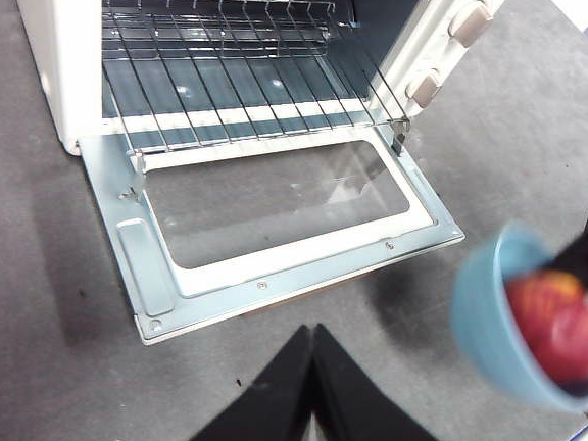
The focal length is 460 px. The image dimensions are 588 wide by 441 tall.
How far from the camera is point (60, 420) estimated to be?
11.13 inches

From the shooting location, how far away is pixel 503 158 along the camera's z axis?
58.7cm

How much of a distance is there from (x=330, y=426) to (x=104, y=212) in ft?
0.903

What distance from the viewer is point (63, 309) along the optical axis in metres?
0.318

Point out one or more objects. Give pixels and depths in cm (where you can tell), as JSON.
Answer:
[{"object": "bowl", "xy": [490, 326], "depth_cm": 29.6}, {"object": "wire rack", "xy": [234, 77]}, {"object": "table", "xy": [59, 388], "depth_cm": 29.2}, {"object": "oven door", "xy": [275, 231], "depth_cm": 41.0}]

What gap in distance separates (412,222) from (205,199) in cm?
18.6

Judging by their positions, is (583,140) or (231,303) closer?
(231,303)

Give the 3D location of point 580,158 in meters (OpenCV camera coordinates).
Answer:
(0.410, -0.088, 0.652)

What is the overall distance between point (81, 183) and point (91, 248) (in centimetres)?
6.0

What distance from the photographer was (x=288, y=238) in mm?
410

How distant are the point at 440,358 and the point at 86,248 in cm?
29.8

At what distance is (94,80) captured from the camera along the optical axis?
0.998 ft

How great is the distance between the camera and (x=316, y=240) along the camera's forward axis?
0.370 meters

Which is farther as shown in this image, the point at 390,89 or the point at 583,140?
the point at 583,140

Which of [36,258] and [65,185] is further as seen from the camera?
[65,185]

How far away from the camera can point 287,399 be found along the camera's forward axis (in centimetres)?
8.4

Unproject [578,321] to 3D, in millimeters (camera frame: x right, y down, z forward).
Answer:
(185, 66, 296)

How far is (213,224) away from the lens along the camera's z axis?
0.394 meters
